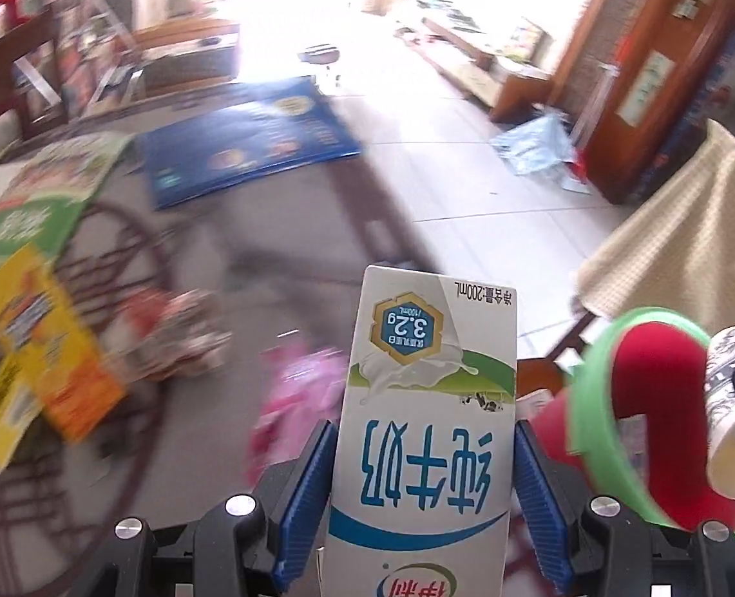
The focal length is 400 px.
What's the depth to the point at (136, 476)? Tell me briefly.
About 8.8 inches.

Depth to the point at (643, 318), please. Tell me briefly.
Roughly 12.0 inches.

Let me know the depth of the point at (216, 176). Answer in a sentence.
The depth is 16.0 inches.

